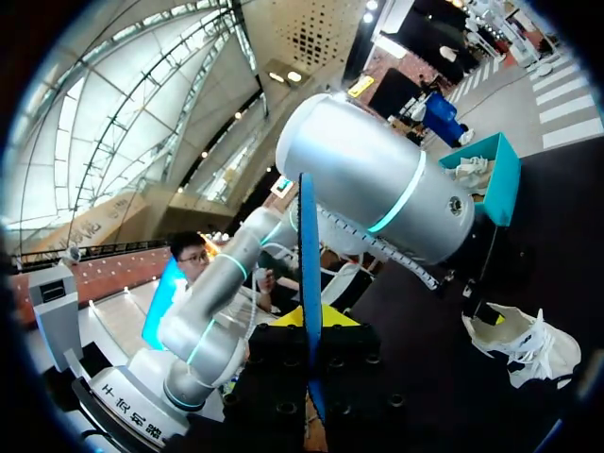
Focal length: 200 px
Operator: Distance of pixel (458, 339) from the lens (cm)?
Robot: Close to 31.9 cm.
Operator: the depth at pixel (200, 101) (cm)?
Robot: 351.1 cm or so.
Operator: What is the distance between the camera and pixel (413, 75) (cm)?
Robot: Around 458.3 cm.
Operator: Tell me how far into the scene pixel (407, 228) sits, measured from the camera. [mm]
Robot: Around 153 mm.
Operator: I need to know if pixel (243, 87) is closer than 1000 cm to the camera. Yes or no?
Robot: Yes.
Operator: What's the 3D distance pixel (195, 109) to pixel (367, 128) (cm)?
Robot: 544.1 cm or so.
